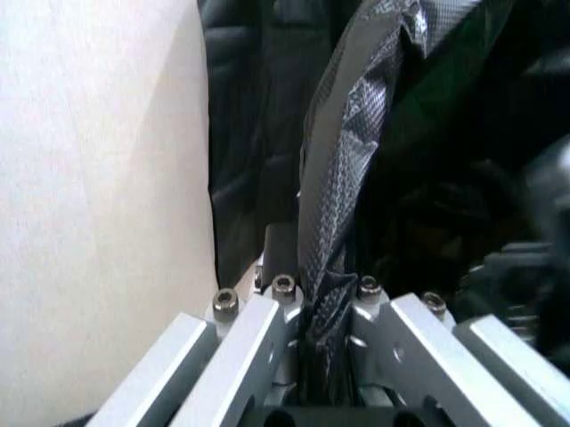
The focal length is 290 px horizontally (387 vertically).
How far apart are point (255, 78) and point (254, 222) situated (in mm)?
141

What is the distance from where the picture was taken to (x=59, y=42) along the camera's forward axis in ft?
0.894

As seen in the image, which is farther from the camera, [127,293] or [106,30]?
[127,293]

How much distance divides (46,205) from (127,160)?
0.300 ft

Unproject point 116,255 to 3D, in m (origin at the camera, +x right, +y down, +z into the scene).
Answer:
(-0.218, 0.039, 0.373)

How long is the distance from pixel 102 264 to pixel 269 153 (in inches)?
9.54

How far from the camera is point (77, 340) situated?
0.384 metres

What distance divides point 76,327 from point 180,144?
23.2 centimetres

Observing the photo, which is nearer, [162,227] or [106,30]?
[106,30]

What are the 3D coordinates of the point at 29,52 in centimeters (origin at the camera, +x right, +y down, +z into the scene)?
(-23.8, -11.5, 26.6)

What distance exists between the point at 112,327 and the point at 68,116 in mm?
223

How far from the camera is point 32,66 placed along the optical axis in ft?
0.886

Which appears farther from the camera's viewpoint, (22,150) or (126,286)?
(126,286)

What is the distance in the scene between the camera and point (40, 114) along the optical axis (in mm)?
285

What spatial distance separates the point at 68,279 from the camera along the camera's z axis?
35.5 cm

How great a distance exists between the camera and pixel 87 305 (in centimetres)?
37.6

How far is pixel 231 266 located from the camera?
14.54 inches

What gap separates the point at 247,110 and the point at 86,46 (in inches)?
6.54

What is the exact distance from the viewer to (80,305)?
0.372 m

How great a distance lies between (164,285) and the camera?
1.350 ft

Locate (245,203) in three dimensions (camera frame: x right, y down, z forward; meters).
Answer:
(-0.049, -0.012, 0.373)
